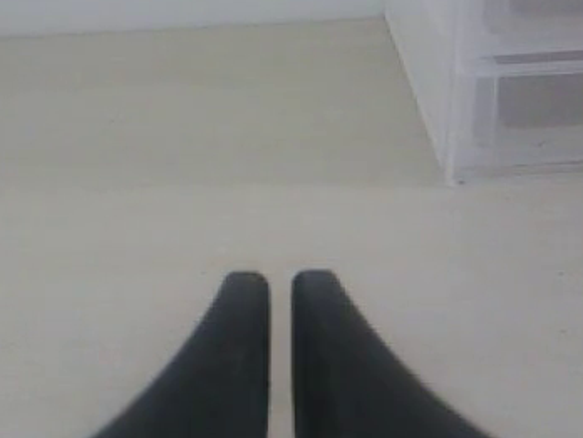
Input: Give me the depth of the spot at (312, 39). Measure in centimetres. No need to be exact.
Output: 66
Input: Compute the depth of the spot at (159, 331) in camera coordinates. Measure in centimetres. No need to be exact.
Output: 40
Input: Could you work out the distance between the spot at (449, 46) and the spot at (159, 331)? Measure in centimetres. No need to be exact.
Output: 22
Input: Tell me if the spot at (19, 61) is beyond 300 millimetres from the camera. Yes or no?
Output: Yes
